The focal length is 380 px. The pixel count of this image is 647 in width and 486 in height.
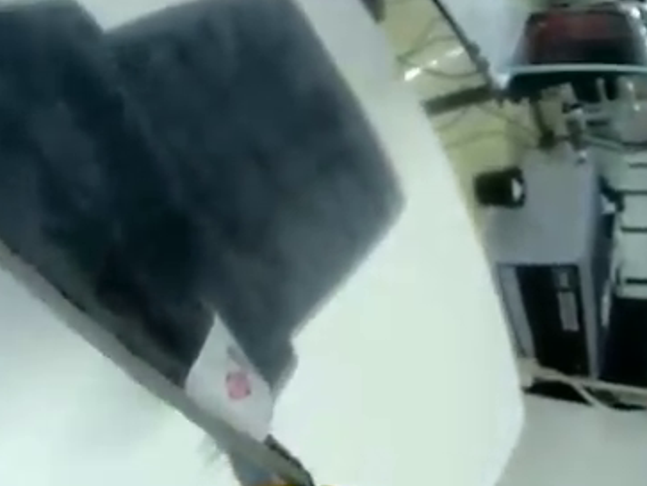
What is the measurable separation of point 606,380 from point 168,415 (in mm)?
2764

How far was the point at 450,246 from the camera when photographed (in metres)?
0.559

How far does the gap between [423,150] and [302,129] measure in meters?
0.231

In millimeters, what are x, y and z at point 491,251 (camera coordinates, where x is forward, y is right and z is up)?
(2181, 1034, -20)

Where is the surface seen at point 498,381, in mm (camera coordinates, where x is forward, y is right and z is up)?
(681, 366, -269)

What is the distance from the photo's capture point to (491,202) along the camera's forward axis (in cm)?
223.8

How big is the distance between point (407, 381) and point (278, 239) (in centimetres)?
27.3

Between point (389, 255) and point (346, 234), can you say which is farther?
point (389, 255)

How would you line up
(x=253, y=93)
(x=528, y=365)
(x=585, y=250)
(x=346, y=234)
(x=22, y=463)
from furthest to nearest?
(x=528, y=365) → (x=585, y=250) → (x=346, y=234) → (x=253, y=93) → (x=22, y=463)

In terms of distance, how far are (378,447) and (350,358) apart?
5.53 inches

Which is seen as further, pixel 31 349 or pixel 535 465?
pixel 535 465

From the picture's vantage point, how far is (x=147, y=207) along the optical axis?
25.2 centimetres

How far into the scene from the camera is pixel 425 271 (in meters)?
0.508

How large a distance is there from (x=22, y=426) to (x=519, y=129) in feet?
11.651

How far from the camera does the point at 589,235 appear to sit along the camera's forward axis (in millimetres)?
1789

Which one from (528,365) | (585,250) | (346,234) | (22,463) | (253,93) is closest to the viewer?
(22,463)

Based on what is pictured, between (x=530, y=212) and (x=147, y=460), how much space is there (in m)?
2.518

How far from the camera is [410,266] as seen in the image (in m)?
0.487

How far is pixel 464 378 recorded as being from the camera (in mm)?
580

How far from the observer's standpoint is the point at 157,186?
0.265 m

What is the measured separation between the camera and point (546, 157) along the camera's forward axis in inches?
104.58

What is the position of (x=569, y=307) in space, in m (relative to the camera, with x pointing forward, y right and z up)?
(1.893, 1.476, -0.306)
